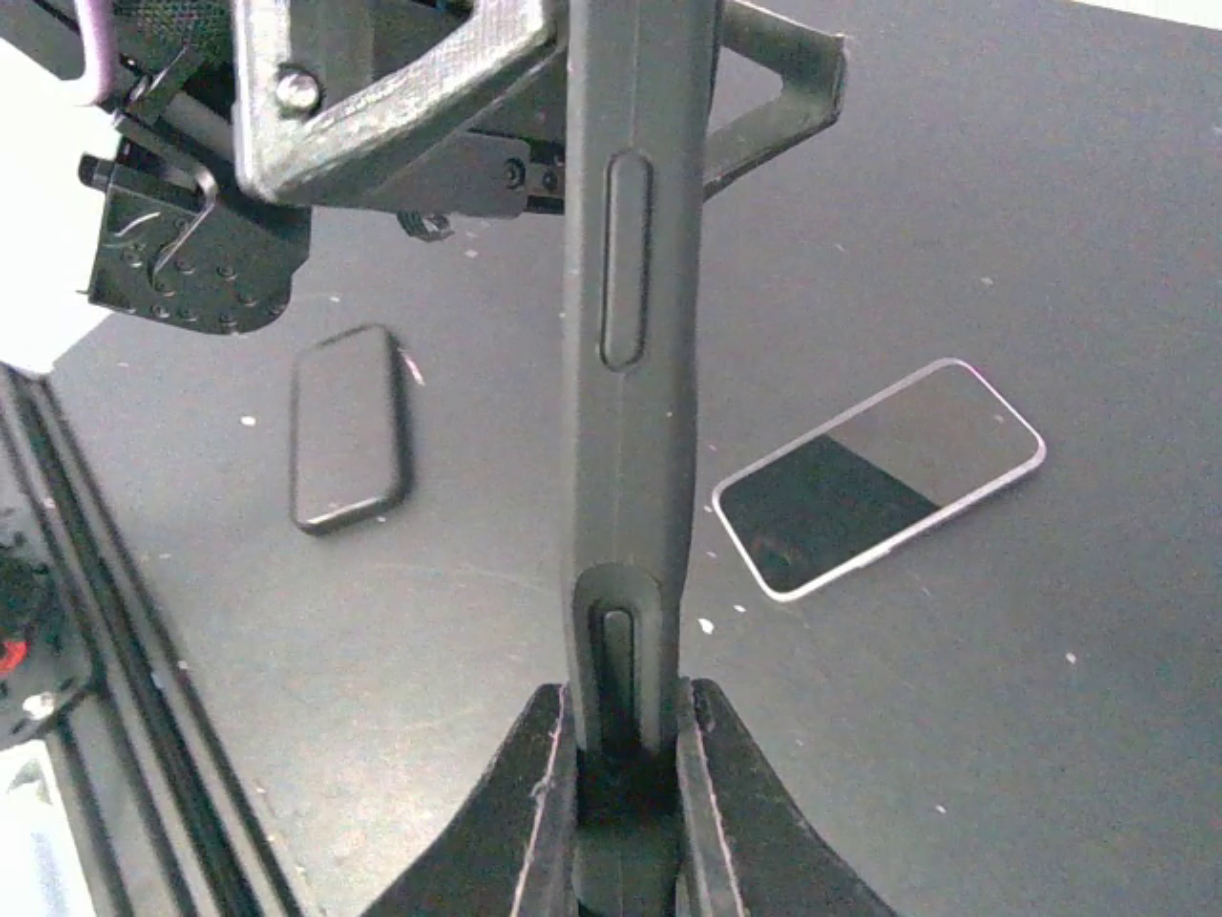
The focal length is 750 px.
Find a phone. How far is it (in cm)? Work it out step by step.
Position in the image: (927, 447)
Edge pixels: (741, 553), (1007, 402)
Span in pixels = √((1007 - 741)² + (553 - 402)²) = 306 px
Real span ≈ 14.8 cm
Depth = focal length × real span / span in pixels = 750 × 14.8 / 306 = 36.3 cm
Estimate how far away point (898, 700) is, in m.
0.320
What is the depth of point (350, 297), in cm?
57.1
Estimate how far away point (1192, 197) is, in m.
0.394
